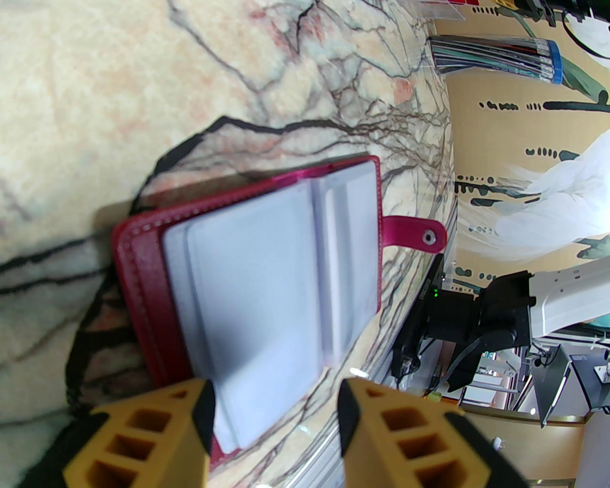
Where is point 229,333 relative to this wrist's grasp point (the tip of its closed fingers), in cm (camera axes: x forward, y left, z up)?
(0.1, 0.9, 1.6)

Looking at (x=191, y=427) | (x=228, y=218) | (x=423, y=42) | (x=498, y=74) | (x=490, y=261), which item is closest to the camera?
(x=191, y=427)

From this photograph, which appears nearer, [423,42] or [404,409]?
[404,409]

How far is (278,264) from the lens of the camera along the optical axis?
108 mm

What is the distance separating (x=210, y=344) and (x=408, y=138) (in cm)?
23.4

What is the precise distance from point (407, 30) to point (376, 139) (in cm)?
17.1

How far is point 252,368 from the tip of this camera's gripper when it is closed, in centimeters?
1.2

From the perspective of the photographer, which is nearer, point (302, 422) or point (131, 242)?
point (131, 242)

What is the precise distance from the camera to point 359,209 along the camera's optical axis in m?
0.154

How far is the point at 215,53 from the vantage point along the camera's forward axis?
0.283 feet

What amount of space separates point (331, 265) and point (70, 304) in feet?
0.338

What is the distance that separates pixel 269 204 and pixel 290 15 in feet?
0.278

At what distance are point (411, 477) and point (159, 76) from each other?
109mm

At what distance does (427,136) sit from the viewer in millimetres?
304

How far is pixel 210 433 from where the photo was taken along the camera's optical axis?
0.082 m

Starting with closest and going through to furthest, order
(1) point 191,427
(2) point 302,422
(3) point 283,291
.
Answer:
(1) point 191,427 → (3) point 283,291 → (2) point 302,422

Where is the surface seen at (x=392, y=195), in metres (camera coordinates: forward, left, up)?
(0.220, -0.085, 0.029)

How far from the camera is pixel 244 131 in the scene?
10.1 cm

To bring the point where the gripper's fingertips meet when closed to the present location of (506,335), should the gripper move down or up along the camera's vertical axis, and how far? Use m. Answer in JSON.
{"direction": "down", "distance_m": 0.065}

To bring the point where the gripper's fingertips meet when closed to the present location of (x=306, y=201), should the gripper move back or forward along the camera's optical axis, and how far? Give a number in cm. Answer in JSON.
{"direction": "forward", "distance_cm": 2.7}

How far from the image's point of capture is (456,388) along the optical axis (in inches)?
23.89

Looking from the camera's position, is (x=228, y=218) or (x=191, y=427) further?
(x=228, y=218)

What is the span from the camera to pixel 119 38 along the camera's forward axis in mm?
61

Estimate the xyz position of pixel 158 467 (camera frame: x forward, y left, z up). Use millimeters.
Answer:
(45, 23, -46)

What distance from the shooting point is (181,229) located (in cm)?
7.7

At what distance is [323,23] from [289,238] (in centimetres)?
11.0

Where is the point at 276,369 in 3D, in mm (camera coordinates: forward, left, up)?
(114, 0, -51)
